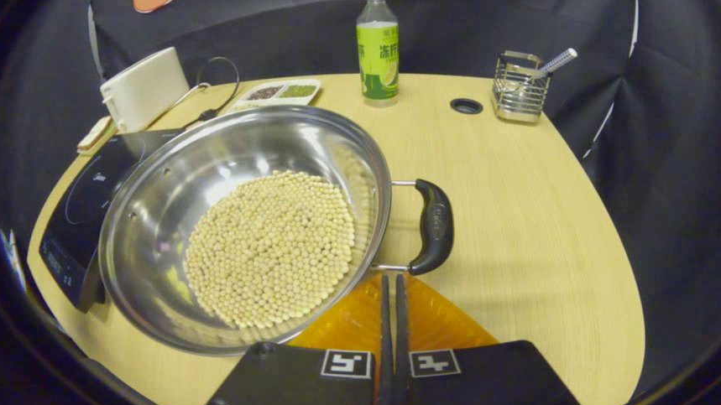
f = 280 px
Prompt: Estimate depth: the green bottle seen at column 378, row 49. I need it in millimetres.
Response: Close to 335 mm.

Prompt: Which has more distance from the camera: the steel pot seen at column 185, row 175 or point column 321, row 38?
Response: Point column 321, row 38 is farther.

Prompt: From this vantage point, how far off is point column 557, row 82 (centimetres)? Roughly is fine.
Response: Estimated at 52 cm.

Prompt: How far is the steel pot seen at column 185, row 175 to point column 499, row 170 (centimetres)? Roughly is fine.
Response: Just about 37 cm.

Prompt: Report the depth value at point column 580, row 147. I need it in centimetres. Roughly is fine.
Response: Maybe 66 cm.

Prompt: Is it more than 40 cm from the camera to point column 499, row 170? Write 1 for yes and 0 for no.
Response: 0

